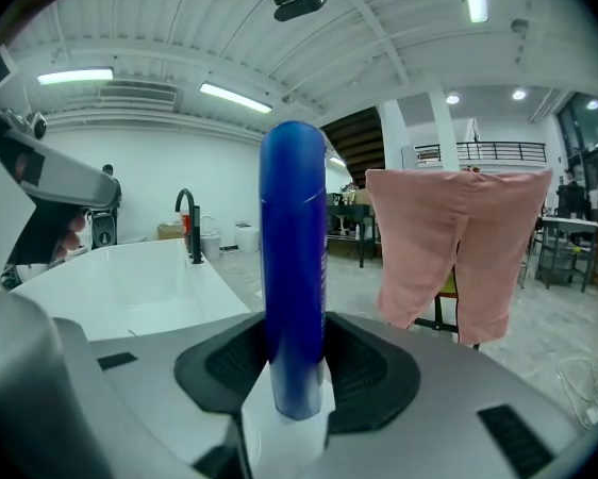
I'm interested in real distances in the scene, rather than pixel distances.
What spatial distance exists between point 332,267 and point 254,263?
119.3 cm

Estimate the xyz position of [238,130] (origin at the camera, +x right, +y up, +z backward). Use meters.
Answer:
(-1.217, 2.190, -2.723)

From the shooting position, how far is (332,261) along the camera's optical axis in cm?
243.8

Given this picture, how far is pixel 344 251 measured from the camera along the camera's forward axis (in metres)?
2.773

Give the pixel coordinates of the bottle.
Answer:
[294, 273]

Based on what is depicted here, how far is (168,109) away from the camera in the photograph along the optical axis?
1742 mm

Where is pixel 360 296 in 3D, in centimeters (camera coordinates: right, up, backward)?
(54.1, -50.9, -134.0)

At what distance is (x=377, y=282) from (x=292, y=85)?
123.41 inches

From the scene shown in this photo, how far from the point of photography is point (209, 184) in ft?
9.626

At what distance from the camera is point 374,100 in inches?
77.42

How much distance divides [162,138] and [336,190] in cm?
502.6

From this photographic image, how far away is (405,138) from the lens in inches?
125.66

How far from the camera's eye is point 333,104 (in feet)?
8.084

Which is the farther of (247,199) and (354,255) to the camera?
(247,199)

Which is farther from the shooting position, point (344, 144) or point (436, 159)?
point (436, 159)

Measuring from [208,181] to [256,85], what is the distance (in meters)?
2.017

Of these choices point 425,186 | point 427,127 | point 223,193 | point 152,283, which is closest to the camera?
point 425,186

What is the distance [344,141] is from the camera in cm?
328.2
